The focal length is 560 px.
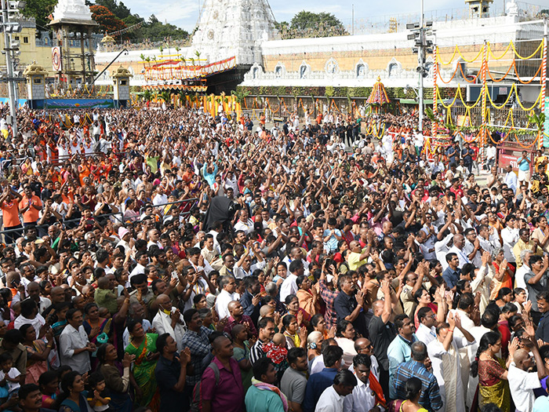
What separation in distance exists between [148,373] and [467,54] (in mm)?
31680

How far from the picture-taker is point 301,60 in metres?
45.1

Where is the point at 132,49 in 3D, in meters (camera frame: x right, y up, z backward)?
(-15.67, 17.35, -63.46)

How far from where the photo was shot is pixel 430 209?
31.0 ft

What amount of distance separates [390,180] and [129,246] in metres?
6.00

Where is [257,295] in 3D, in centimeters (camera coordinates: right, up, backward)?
(-18, -98, -635)

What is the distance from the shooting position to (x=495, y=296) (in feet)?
21.0

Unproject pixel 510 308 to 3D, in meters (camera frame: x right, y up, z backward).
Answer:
(2.24, -0.97, -5.25)

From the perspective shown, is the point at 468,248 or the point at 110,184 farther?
the point at 110,184

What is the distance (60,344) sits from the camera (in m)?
5.28

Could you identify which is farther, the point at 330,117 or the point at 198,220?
the point at 330,117

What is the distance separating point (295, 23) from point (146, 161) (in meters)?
66.2

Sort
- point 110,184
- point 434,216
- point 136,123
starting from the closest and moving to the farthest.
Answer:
point 434,216 < point 110,184 < point 136,123

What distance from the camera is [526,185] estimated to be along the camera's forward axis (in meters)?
11.3

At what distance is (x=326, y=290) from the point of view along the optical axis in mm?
6233

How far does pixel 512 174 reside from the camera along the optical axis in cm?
1295

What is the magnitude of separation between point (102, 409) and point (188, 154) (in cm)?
1274

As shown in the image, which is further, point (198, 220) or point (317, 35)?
point (317, 35)

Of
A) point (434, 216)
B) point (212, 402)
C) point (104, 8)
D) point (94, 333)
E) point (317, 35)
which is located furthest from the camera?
point (104, 8)

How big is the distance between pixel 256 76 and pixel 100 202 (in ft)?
122

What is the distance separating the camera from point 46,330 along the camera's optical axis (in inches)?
212

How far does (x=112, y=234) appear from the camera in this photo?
9263mm

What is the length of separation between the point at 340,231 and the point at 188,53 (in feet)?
164
